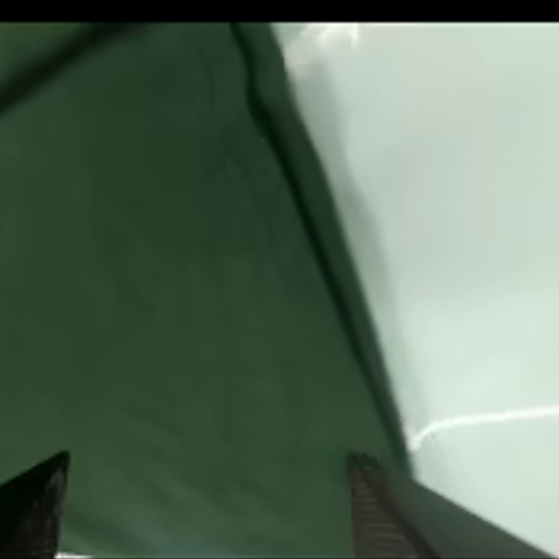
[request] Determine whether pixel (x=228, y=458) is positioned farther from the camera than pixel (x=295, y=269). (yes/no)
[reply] Yes.
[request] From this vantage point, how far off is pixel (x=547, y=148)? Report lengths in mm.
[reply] 190
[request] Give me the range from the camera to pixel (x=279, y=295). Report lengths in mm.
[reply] 239
